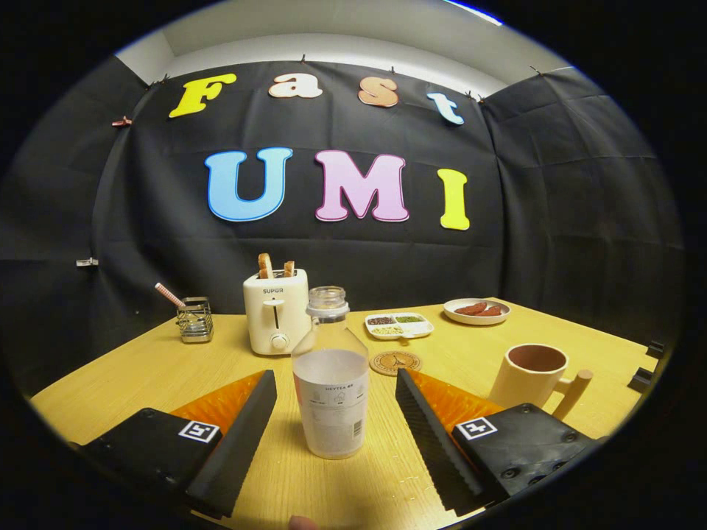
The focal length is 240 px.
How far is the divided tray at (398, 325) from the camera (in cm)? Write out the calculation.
True size ≈ 16.5 cm
Edges: (365, 327), (432, 324)
Size in the image = sqrt((432 - 365)^2 + (327 - 324)^2) = 67 px
Distance = focal length * true size / size in the image = 240 * 16.5 / 67 = 59.1 cm
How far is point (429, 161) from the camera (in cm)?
85.7
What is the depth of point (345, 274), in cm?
80.9
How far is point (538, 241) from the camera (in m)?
0.84
